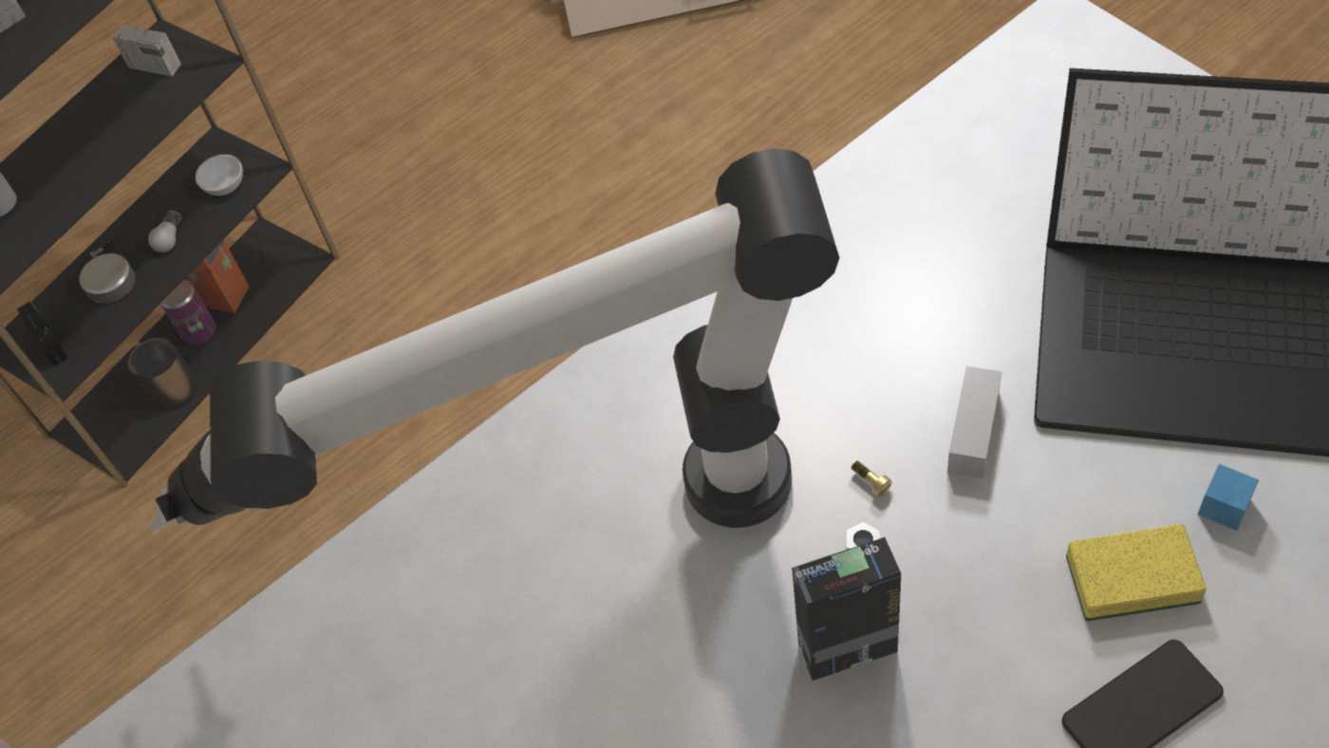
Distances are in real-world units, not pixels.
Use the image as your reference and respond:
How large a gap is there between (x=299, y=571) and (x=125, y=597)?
111.3 cm

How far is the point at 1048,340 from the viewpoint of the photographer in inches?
65.16

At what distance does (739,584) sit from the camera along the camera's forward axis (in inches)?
60.92

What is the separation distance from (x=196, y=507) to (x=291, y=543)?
4.167 ft

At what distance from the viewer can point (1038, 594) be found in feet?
4.94

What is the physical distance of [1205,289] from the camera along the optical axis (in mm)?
1669

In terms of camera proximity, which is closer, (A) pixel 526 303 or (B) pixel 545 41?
(A) pixel 526 303

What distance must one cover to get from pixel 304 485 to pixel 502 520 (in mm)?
365

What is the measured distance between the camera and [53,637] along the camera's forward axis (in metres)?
2.55

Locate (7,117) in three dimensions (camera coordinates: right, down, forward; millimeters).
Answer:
(-1387, -542, 3256)

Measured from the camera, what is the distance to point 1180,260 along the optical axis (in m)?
1.69

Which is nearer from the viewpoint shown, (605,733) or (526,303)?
(526,303)

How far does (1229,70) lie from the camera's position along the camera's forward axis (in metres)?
2.96

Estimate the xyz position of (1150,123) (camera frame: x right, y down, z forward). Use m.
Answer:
(0.507, -0.261, 1.610)

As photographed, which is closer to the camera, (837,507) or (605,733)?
(605,733)

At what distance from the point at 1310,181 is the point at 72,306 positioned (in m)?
1.94

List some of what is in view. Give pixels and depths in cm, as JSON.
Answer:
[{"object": "cube", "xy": [1227, 496], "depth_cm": 149.9}, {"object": "sponge", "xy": [1135, 572], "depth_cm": 147.7}]

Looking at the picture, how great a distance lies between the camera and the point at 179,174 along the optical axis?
107.90 inches
